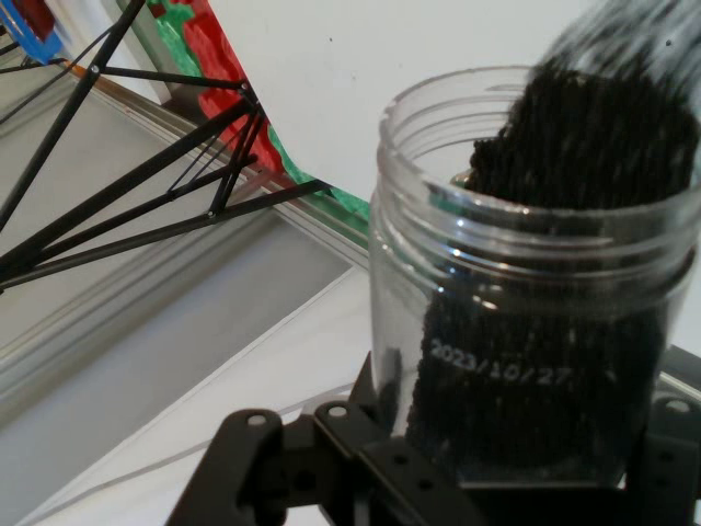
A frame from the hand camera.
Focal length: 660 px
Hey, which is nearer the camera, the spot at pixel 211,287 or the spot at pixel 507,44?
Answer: The spot at pixel 507,44.
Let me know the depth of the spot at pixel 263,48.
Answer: 0.681 m.
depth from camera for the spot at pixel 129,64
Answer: 1.246 m.
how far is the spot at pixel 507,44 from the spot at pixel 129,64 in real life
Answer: 1.029 m.
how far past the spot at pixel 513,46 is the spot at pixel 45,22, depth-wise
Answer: 1.367 m.
